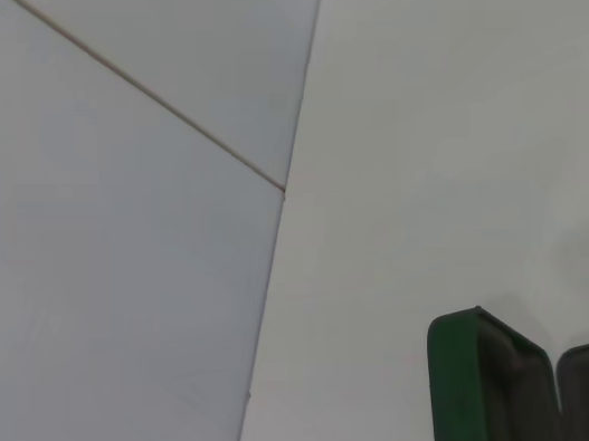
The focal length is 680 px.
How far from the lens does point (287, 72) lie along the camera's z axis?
18.33 inches

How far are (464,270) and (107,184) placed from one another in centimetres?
17.7

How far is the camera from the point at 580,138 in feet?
1.023

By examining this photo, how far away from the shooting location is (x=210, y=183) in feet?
1.271

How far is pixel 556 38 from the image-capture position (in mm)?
349

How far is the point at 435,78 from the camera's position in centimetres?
39.9

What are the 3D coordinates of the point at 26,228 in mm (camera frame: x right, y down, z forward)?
(-116, 3, 298)

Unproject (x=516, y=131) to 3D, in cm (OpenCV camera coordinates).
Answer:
(11.0, -4.4, 34.0)

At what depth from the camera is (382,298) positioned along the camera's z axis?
1.146 ft

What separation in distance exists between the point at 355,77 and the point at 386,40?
0.030 m

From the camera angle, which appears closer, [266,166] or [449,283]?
[449,283]

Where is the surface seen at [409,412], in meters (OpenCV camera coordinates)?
(0.052, 0.087, 0.308)

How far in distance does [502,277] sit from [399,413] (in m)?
0.078

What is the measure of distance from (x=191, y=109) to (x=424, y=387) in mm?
199

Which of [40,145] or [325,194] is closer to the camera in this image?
[40,145]

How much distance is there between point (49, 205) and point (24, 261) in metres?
0.029

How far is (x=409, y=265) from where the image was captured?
34.7 cm

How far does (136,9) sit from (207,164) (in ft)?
0.302

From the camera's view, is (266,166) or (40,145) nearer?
(40,145)

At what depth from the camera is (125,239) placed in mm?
335

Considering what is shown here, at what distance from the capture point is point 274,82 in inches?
17.80
